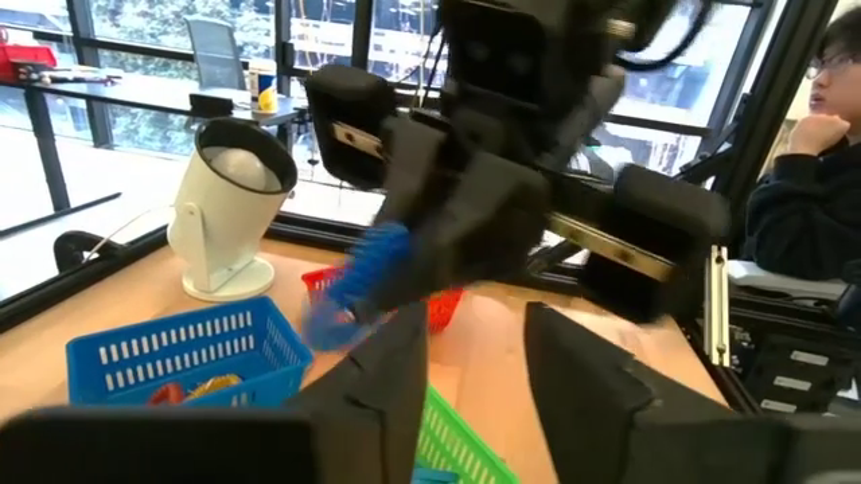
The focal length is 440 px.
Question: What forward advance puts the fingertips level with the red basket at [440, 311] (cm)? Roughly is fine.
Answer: 34cm.

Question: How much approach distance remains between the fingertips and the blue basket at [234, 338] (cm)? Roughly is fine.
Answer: 26cm.

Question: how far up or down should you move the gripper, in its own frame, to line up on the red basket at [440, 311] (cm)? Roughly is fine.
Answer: 18cm down.

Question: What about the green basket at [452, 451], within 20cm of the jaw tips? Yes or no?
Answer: No.

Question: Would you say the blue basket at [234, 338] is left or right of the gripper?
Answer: Left.

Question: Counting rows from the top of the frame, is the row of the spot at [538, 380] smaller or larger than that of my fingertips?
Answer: Larger.

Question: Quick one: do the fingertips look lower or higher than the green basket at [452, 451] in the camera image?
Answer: Higher.

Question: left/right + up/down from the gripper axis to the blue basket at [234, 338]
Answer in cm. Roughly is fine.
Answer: 20cm to the left; 17cm down.

